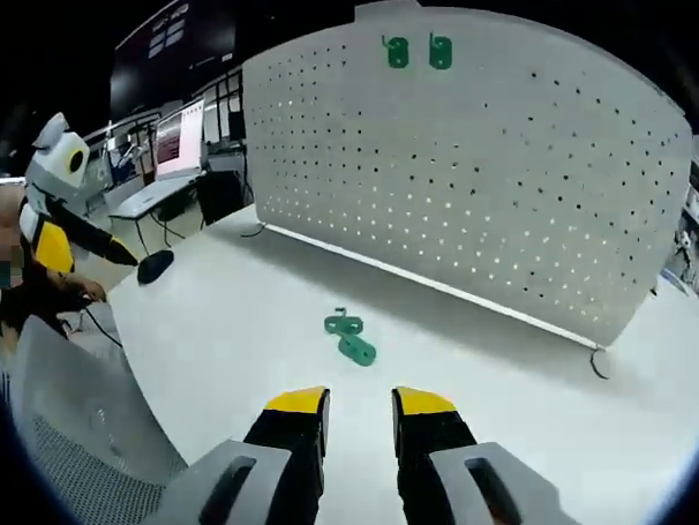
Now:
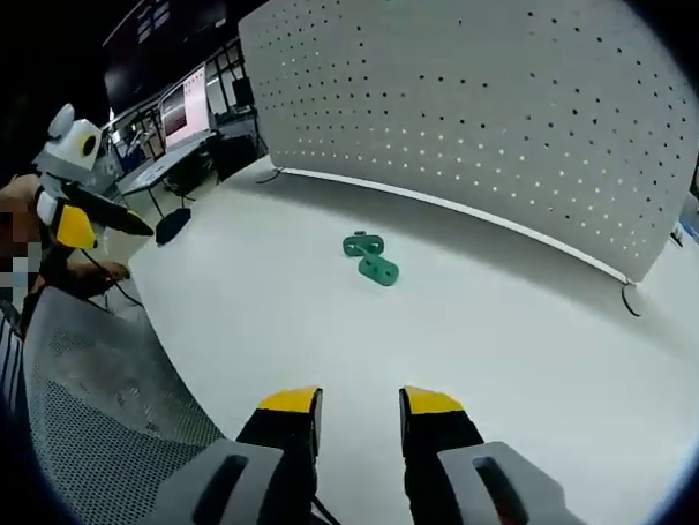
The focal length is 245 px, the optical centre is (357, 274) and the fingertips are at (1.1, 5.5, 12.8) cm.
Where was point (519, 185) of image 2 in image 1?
[497, 268]
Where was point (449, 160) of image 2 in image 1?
[432, 241]
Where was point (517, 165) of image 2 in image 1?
[497, 250]
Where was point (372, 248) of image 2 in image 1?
[352, 329]
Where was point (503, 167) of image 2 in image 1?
[483, 251]
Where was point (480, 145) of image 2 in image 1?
[463, 230]
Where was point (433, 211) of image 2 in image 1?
[411, 290]
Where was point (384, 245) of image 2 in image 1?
[363, 325]
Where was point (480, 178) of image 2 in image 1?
[460, 259]
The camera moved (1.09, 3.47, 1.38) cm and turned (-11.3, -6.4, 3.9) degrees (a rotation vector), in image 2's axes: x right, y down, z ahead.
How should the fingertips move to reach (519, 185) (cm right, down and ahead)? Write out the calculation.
Match in image 1: (497, 268)
Lens distortion: too large to triangulate
Estimated depth ≈ 23.3 cm
Right of the camera ≈ 19.6 cm
Down from the camera ≈ -10.8 cm
From the fingertips = (right, down, depth) − fingertips = (19.6, -10.8, 23.3) − (1.1, 5.5, 12.8) = (18.5, -16.3, 10.5) cm
Between the fingers? no
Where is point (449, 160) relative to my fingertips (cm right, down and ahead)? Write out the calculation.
Match in image 1: (432, 241)
Lens distortion: too large to triangulate
Estimated depth ≈ 27.2 cm
Right of the camera ≈ 11.7 cm
Down from the camera ≈ -14.5 cm
From the fingertips = (right, down, depth) − fingertips = (11.7, -14.5, 27.2) − (1.1, 5.5, 12.8) = (10.6, -20.0, 14.4) cm
Between the fingers? no
